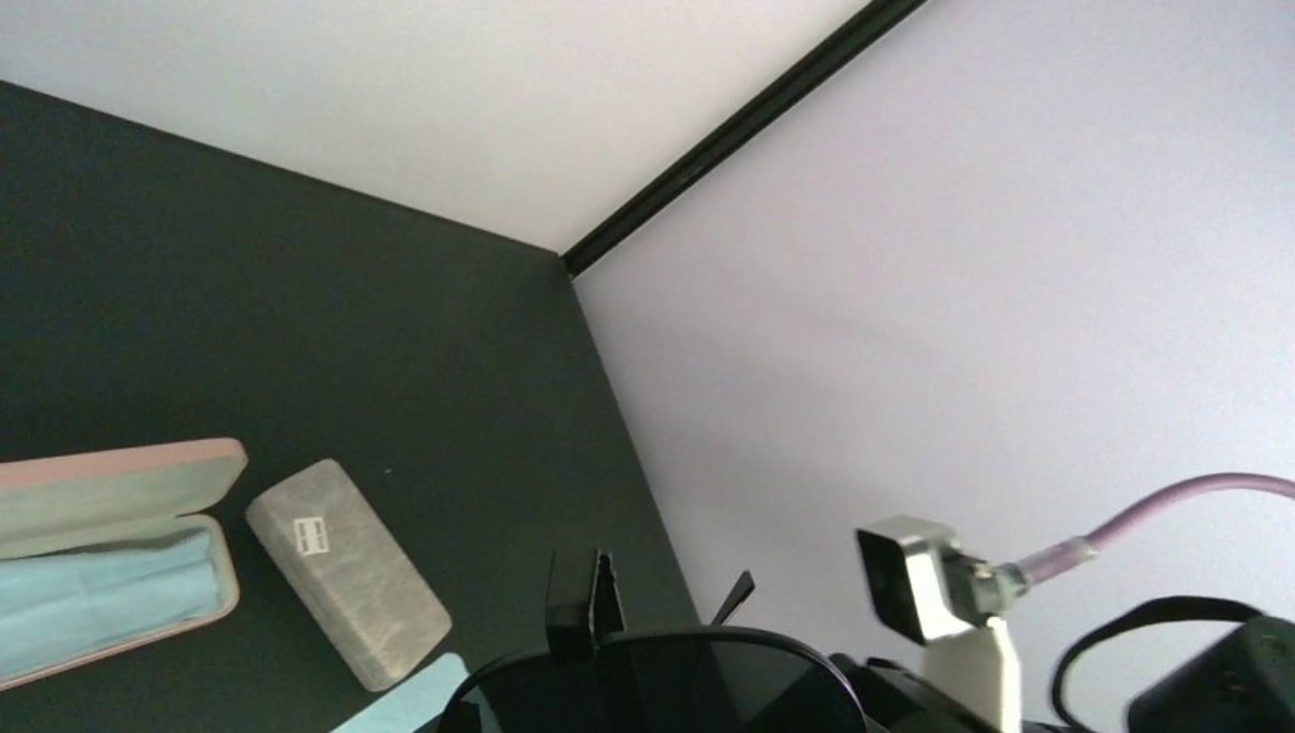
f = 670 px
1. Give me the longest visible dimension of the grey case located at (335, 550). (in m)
Looks like 0.16 metres.
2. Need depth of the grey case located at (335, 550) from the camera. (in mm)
Around 462 millimetres.
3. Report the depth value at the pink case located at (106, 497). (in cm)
Approximately 36 centimetres.
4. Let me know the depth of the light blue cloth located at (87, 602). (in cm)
It's about 36 centimetres away.
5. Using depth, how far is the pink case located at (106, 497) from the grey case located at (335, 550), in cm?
Straight line: 14 centimetres.
